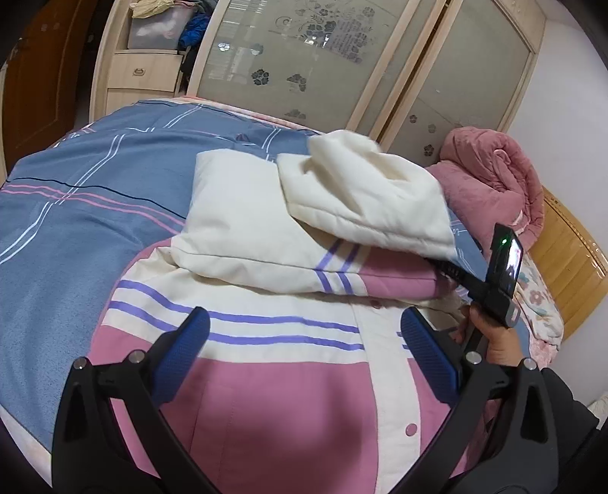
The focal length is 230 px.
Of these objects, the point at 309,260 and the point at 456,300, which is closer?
the point at 309,260

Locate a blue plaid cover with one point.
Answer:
(76, 213)

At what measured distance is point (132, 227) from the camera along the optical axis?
0.686 feet

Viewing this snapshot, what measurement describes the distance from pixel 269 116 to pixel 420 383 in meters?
1.089

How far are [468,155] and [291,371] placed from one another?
1078 mm

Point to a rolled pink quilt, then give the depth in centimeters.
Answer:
[493, 171], 70.8 centimeters

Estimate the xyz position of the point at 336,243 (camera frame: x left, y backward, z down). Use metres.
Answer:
(-0.032, -0.238, 0.001)

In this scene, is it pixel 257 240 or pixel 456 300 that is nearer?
pixel 257 240

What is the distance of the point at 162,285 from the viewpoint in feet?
0.530

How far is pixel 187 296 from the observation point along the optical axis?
0.567ft

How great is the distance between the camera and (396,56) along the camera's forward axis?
2.635ft

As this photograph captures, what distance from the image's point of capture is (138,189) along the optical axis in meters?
0.260

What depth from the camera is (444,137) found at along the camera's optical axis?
109.9 centimetres

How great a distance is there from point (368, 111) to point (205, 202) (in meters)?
1.081

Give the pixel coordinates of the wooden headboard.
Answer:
[569, 266]

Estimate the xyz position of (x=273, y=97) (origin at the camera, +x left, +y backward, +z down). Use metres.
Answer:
(0.142, -0.897, -0.646)

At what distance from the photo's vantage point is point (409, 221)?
0.689 feet

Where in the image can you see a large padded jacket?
(288,379)

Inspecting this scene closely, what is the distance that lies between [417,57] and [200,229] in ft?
4.218

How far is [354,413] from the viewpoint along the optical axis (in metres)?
0.158

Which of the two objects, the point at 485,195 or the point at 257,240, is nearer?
the point at 257,240
